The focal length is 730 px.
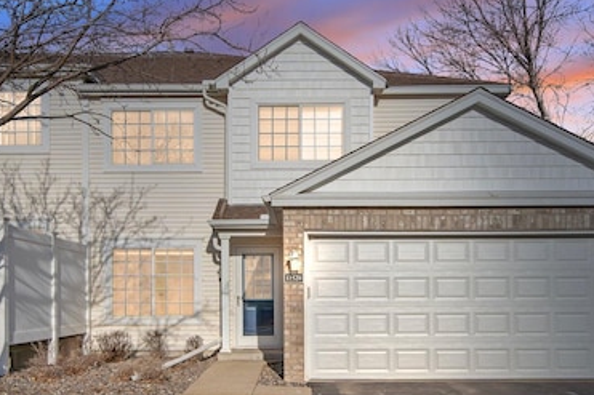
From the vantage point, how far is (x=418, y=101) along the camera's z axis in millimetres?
15667

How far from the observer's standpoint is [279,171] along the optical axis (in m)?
15.0

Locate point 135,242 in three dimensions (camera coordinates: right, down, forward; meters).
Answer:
(-3.45, 0.96, 15.48)

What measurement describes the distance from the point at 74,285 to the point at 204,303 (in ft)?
8.75

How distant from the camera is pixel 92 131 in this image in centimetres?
1554

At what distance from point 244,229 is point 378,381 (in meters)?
4.30

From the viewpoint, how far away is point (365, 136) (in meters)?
15.1

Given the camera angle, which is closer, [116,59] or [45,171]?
[116,59]

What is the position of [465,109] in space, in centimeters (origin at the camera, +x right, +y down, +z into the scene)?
(273, -143, 1182)

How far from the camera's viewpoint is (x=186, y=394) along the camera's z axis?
418 inches

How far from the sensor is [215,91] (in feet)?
50.4

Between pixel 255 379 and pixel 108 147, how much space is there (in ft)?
21.5

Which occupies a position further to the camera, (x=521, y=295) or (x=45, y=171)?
(x=45, y=171)

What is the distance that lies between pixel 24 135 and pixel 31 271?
14.4ft

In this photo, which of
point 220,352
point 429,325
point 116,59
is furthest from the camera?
point 220,352

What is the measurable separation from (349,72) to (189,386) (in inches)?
287

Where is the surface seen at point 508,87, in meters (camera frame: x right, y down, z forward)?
(4.70, -2.45, 16.19)

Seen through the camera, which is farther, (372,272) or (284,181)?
(284,181)

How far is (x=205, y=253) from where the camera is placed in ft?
50.7

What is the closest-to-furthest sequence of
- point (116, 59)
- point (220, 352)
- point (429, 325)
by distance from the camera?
point (116, 59), point (429, 325), point (220, 352)

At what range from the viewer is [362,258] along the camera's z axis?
1171cm

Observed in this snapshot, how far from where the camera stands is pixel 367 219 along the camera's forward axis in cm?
1159

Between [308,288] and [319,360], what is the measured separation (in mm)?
1161
